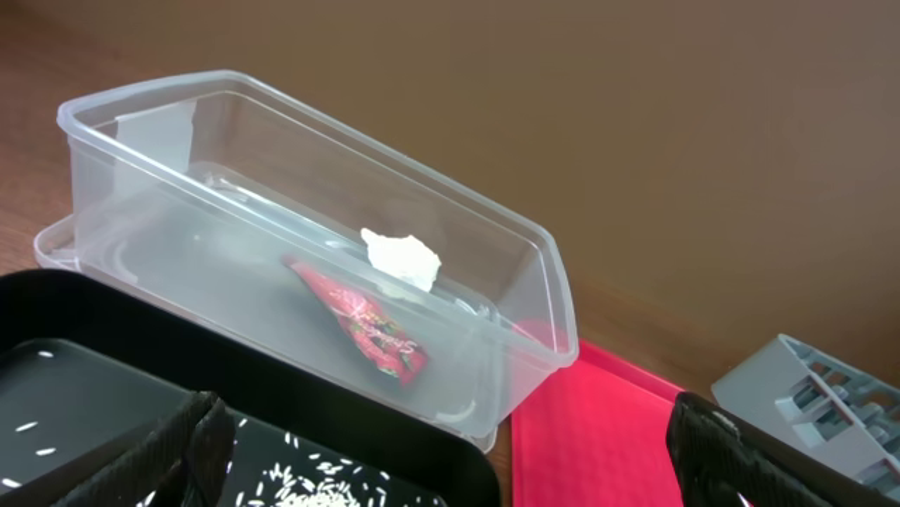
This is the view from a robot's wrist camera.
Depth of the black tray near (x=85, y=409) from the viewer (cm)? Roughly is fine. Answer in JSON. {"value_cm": 22}
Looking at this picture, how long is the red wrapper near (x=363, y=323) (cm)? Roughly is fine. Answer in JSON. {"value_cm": 10}
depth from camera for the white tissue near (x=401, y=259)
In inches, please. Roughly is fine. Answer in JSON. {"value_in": 15}
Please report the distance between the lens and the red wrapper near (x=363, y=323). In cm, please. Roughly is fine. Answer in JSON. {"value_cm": 27}
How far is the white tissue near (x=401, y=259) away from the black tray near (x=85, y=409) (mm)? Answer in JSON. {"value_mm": 220}
